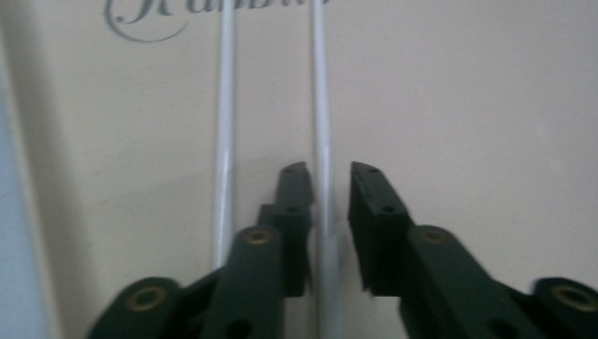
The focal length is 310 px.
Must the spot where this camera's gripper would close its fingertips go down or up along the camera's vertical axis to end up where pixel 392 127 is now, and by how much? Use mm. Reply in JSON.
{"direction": "up", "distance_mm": 26}

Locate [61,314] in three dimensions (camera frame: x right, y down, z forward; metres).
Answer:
(-0.067, 0.040, 0.085)

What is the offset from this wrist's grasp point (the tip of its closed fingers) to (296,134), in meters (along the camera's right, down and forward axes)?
(-0.010, -0.021, 0.009)

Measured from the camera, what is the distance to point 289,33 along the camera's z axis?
13.5 centimetres

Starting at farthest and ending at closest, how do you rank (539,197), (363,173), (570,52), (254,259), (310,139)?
(570,52), (539,197), (310,139), (363,173), (254,259)

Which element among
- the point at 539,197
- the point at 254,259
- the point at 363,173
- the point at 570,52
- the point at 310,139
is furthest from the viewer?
the point at 570,52

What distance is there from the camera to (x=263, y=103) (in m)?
0.12

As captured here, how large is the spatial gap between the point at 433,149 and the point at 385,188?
7.0 centimetres

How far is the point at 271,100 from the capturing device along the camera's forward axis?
0.404 ft

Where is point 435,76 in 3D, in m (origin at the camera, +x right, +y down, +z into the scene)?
(0.068, -0.046, 0.152)

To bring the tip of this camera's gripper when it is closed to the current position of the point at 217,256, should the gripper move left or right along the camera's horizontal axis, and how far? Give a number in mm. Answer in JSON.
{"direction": "left", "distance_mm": 36}

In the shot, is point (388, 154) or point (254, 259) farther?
point (388, 154)

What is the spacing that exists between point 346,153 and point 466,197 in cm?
6.1

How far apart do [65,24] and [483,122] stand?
0.18m

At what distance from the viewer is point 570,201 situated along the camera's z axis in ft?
0.51

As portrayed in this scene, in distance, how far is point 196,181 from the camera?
106 mm

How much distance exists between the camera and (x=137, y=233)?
0.317 ft

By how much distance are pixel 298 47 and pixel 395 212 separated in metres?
0.09

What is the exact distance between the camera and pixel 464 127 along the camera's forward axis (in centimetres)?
14.8

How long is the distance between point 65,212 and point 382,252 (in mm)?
93

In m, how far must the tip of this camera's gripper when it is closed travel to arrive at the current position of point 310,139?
0.02

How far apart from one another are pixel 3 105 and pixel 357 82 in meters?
0.13

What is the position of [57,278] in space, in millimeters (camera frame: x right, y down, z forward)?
(-69, 31, 87)

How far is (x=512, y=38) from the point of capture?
17.9cm

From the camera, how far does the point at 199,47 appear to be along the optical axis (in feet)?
0.40

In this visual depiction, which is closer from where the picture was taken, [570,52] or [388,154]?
[388,154]

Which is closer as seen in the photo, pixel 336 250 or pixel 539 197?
pixel 336 250
